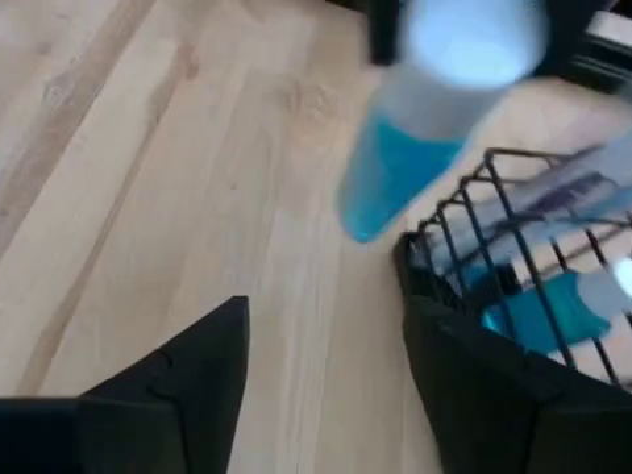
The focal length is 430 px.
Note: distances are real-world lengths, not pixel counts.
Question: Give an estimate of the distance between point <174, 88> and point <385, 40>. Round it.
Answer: 0.28 metres

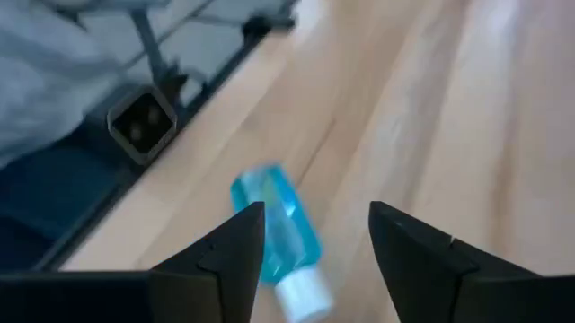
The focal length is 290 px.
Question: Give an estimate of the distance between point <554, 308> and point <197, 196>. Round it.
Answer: 0.19 metres

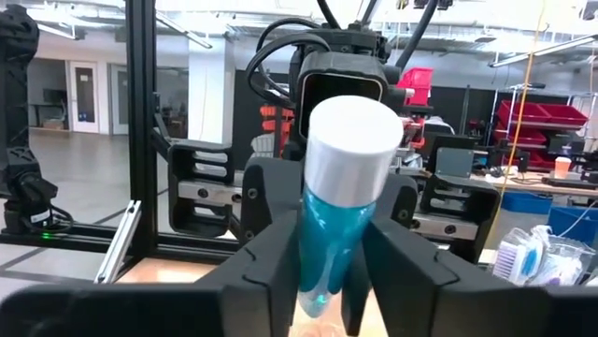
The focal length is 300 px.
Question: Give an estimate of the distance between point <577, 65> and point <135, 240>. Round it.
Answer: 5.94 metres

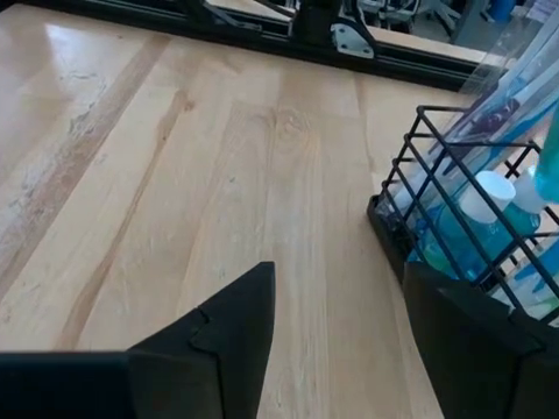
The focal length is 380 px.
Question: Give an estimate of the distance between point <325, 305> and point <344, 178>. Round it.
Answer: 0.13 metres

